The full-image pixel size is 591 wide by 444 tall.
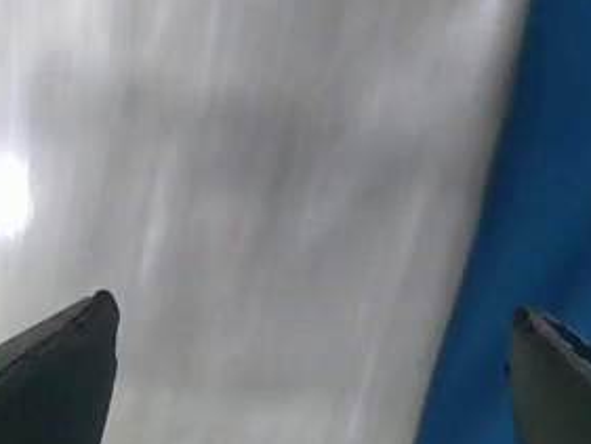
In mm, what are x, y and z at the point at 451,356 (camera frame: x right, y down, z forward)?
(48, 41, 251)

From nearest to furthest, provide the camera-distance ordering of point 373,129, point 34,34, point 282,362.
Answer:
1. point 34,34
2. point 373,129
3. point 282,362

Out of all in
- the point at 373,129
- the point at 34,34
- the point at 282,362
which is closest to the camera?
the point at 34,34

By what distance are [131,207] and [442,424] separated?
119 mm

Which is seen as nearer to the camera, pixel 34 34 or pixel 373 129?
pixel 34 34

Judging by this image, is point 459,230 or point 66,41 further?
point 459,230

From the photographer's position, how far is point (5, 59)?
0.204 metres

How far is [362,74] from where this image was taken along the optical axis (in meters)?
0.218

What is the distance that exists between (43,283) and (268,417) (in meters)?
0.079

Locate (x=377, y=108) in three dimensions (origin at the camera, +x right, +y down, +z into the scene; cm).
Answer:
(2.2, -3.1, 22.3)

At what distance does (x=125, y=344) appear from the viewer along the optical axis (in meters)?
0.238

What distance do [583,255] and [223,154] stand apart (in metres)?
0.111

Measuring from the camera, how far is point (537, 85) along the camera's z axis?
0.224m

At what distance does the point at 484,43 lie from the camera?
8.67 inches

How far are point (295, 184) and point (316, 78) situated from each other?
0.030 meters

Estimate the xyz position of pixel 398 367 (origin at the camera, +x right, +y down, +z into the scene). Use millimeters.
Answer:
(32, 45, 256)

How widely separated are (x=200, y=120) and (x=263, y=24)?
0.030 meters

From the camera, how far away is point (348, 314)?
245mm

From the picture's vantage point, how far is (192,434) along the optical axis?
0.830 ft

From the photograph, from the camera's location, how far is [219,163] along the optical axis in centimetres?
22.2

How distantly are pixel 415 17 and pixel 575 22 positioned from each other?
0.142ft

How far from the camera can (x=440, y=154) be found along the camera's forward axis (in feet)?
0.757
